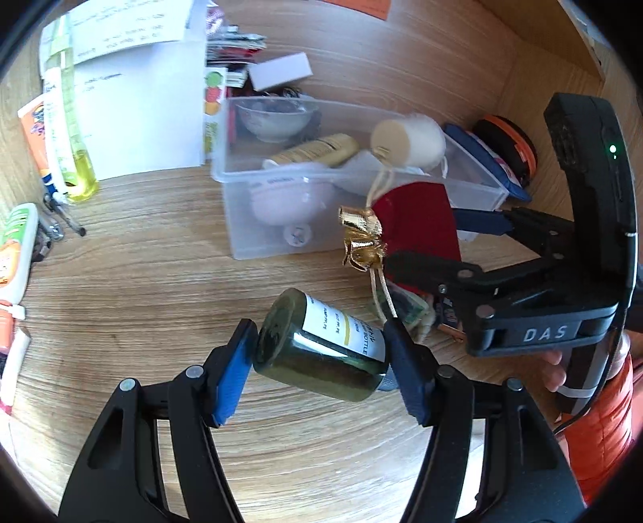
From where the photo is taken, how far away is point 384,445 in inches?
4.27

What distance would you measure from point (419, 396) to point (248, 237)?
13.2cm

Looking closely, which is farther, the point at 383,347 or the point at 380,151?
the point at 380,151

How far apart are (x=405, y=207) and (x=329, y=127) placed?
0.188 m

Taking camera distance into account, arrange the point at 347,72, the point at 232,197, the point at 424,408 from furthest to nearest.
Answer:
the point at 347,72, the point at 232,197, the point at 424,408

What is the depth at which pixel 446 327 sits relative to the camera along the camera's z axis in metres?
0.153

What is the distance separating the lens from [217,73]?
176mm

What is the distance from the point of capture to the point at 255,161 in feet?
0.840

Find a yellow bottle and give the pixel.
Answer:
(80, 173)

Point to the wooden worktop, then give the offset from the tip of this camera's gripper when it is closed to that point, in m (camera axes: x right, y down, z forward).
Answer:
(133,290), offset (-0.131, -0.014, 0.004)

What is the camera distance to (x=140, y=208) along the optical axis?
0.181m

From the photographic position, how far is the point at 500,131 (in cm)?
32.4

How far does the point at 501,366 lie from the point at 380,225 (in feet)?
0.531

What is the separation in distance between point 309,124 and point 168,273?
22.4 cm

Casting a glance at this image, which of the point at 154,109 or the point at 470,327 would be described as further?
the point at 154,109

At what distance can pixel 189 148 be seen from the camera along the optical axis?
0.219 m

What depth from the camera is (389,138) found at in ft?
0.704

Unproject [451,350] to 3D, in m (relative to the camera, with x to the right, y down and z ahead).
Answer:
(0.096, 0.067, 0.157)

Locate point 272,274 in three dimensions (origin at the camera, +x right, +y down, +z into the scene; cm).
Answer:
(-3.4, 1.0, 17.0)
